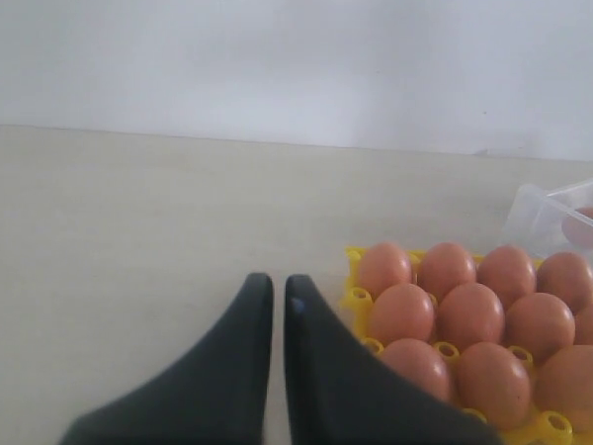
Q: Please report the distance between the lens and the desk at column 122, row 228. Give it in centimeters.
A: Estimated at 42.2 centimeters.
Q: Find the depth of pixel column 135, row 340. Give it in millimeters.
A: 316 millimeters, roughly.
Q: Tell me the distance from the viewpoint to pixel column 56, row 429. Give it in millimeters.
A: Looks like 260 millimeters.
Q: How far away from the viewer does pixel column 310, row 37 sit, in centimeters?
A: Its depth is about 54.8 centimeters.
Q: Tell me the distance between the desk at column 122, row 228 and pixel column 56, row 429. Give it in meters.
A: Around 0.193 meters, point to point.
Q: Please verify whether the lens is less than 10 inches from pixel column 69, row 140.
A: no
